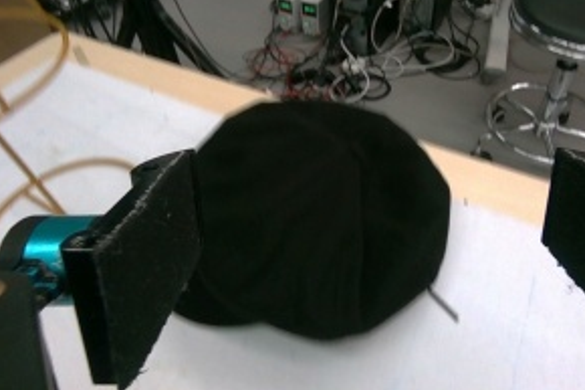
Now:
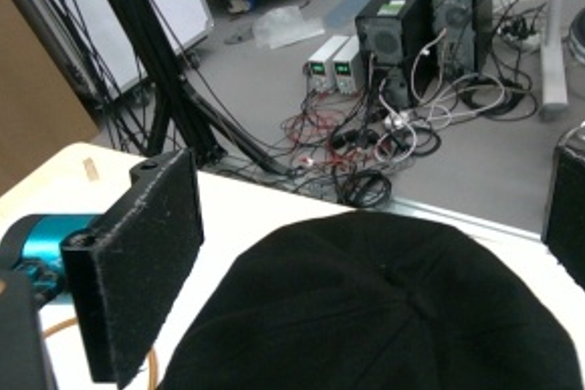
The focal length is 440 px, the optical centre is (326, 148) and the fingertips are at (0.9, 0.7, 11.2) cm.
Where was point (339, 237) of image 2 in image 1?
[302, 108]
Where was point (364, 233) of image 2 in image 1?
[320, 109]
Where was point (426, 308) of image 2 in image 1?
[359, 150]
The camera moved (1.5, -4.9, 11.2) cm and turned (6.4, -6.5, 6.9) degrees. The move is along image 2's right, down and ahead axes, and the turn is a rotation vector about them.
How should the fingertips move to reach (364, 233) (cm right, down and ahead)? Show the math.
In image 1: (320, 109)
Lens distortion: small
Without the rotation = (320, 109) rotated by (-6.4, 6.5, -6.9) degrees = (368, 156)
Shift in y = 156 - 233 = -77 px
Pixels from centre = 156 - 148 = 8 px
Depth = (focal length * move down - pixels from centre * move ahead) / shift = (440 * (-4.9) - 8 * 11.2) / (-77) = (-2156 - 89.6) / (-77) = -2245.6 / (-77) = 29.2 cm
Right of the camera = (x - centre x) * depth / focal length = (364 - 326) * 29.2 / 440 = 2.5 cm
Down from the camera = (y - centre y) * depth / focal length = (233 - 148) * 29.2 / 440 = 5.6 cm
From the fingertips = (right, down, depth) - fingertips = (2.5, 5.6, 29.2) - (0.9, 0.7, 11.2) = (1.6, 4.9, 18.0) cm
If I closed now, would that point be between the fingertips? no
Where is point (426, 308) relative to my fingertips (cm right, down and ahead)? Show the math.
In image 1: (359, 150)
Lens distortion: small
Without the rotation = (359, 150) rotated by (-6.4, 6.5, -6.9) degrees = (413, 193)
Shift in y = 193 - 308 = -115 px
Pixels from centre = 193 - 148 = 45 px
Depth = (focal length * move down - pixels from centre * move ahead) / shift = (440 * (-4.9) - 45 * 11.2) / (-115) = (-2156 - 504) / (-115) = -2660 / (-115) = 23.1 cm
Right of the camera = (x - centre x) * depth / focal length = (426 - 326) * 23.1 / 440 = 5.2 cm
Down from the camera = (y - centre y) * depth / focal length = (308 - 148) * 23.1 / 440 = 8.4 cm
From the fingertips = (right, down, depth) - fingertips = (5.2, 8.4, 23.1) - (0.9, 0.7, 11.2) = (4.3, 7.7, 11.9) cm
If I closed now, would that point be between the fingertips? no
